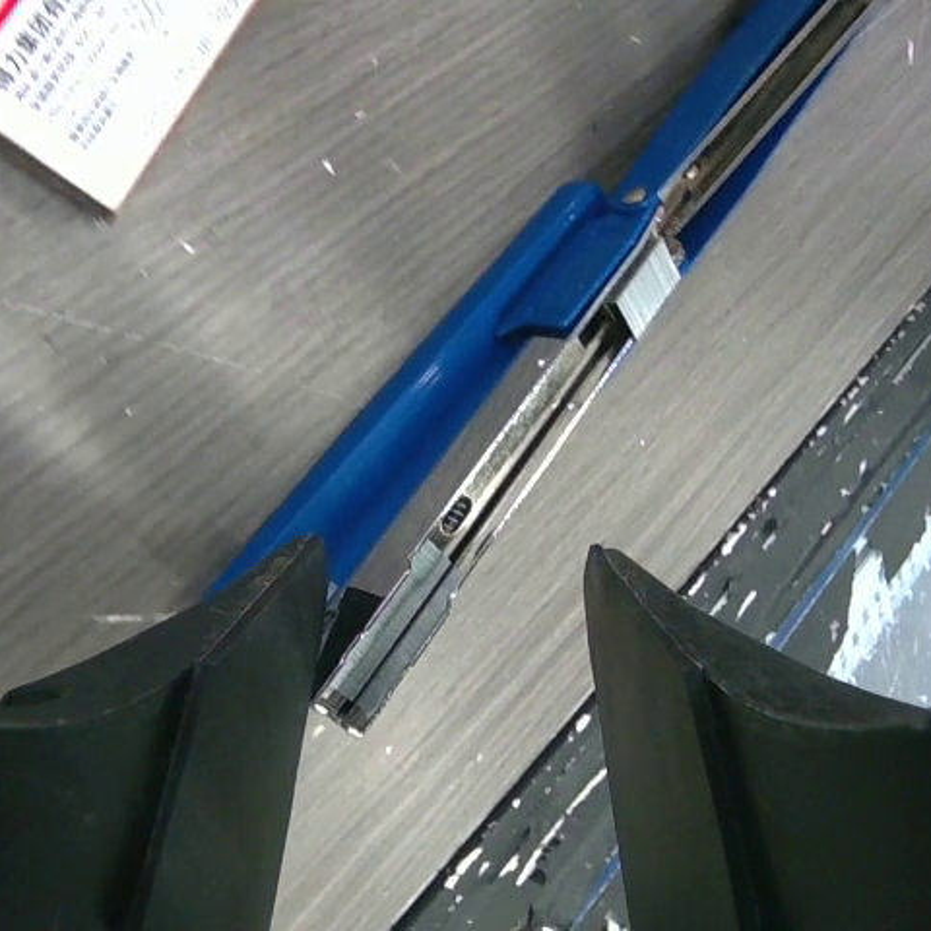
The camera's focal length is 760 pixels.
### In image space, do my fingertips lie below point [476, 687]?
no

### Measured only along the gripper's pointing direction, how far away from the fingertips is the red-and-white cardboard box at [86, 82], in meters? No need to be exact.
~0.04 meters

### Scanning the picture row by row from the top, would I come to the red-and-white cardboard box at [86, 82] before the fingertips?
yes

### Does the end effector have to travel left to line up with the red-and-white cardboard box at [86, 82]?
yes

